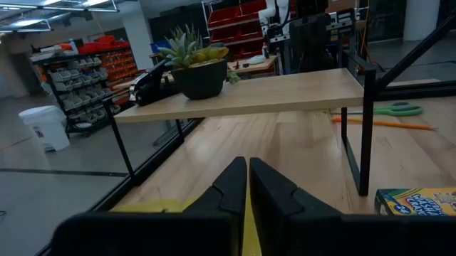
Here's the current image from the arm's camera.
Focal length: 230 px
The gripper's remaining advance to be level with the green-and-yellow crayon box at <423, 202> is one hundred thirty-three millimetres.
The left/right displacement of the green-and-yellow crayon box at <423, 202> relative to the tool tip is two hundred twenty-two millimetres right.
